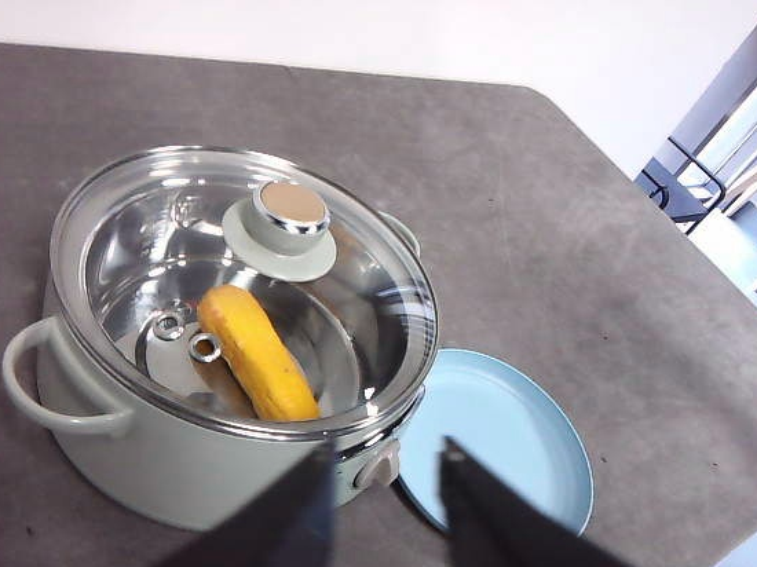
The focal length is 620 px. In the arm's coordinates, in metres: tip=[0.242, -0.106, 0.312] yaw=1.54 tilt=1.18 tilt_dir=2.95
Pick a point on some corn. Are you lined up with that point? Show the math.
Corn: pixel (258, 351)
Going straight down, the gripper lands: below the picture
Offset right in the picture ≈ -0.015 m
Offset up in the picture ≈ 0.204 m
Picture right, in the arm's axes = (cos(yaw), sin(yaw)) = (cos(1.54), sin(1.54)) = (0.031, 1.000)
Picture up, in the arm's axes = (-sin(yaw), cos(yaw)) = (-1.000, 0.031)
Move = offset right × picture right + offset up × picture up = -0.015 × (0.031, 1.000) + 0.204 × (-1.000, 0.031) = (-0.204, -0.009) m
Goal = tip + move = (0.242, -0.106) + (-0.204, -0.009) = (0.038, -0.115) m
Distance to move = √((-0.204)² + (-0.009)²) = 0.204 m
Lined up (within 0.02 m)? 0.204 ≥ 0.02, so no
